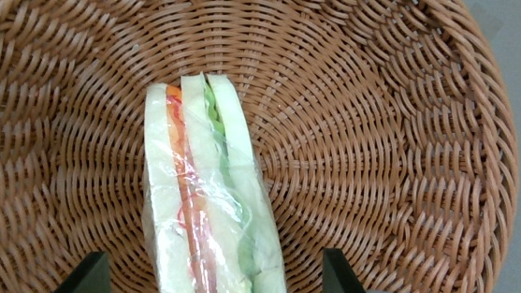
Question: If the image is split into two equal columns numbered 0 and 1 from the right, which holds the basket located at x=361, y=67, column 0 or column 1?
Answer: Column 0

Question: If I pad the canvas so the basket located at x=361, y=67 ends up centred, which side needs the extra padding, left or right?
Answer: Right

